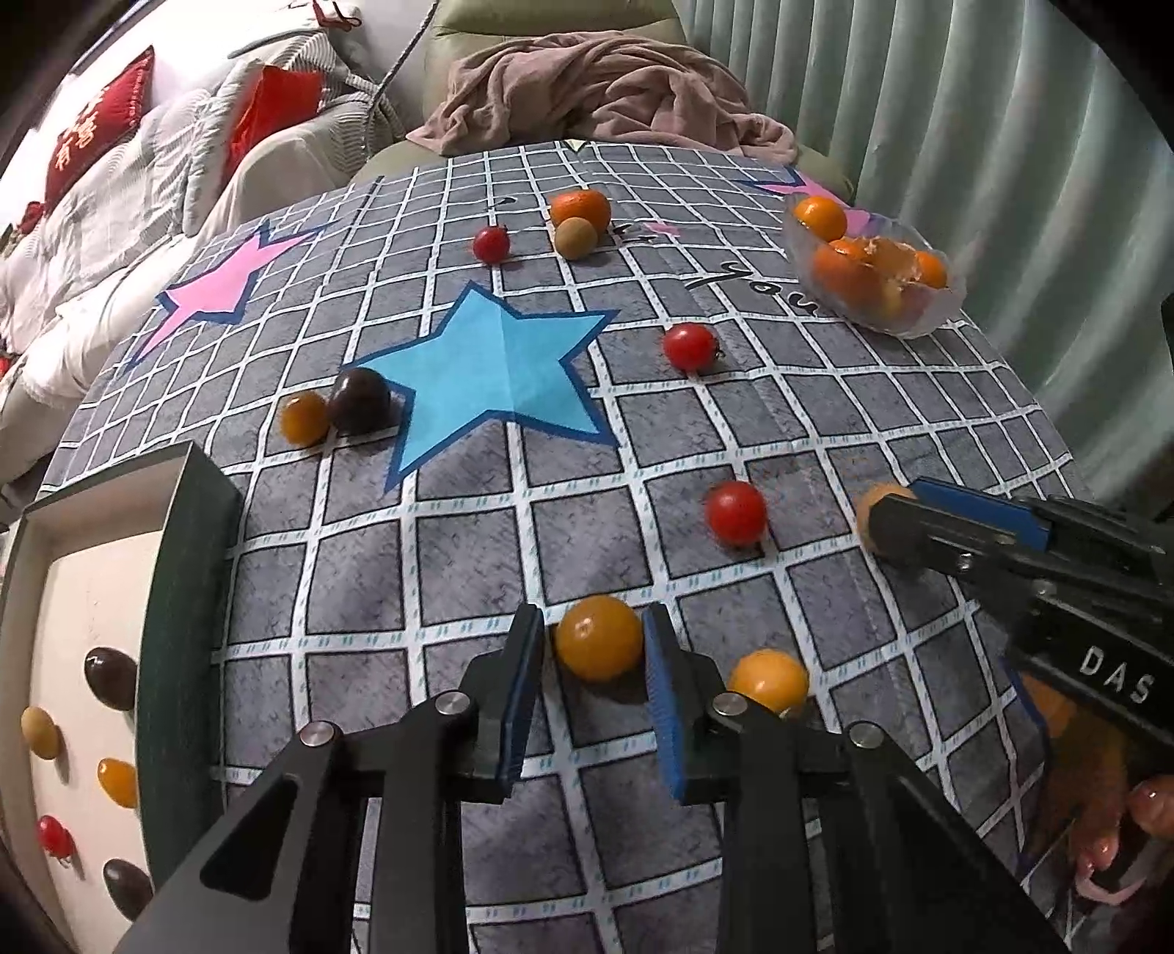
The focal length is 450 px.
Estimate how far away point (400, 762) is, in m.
0.062
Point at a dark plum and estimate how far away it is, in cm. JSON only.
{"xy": [360, 400], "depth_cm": 15.7}
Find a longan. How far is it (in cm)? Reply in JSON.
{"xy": [577, 237], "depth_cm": 22.9}
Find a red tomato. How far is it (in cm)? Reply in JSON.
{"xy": [489, 243], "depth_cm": 22.7}
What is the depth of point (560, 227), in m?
0.230
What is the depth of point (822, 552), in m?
0.143
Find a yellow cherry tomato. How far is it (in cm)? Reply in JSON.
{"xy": [599, 637], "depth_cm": 10.9}
